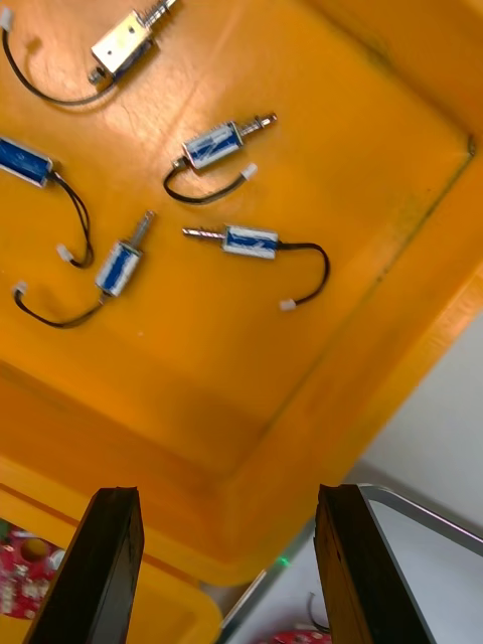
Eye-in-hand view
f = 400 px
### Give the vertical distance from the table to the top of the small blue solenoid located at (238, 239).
17 millimetres.

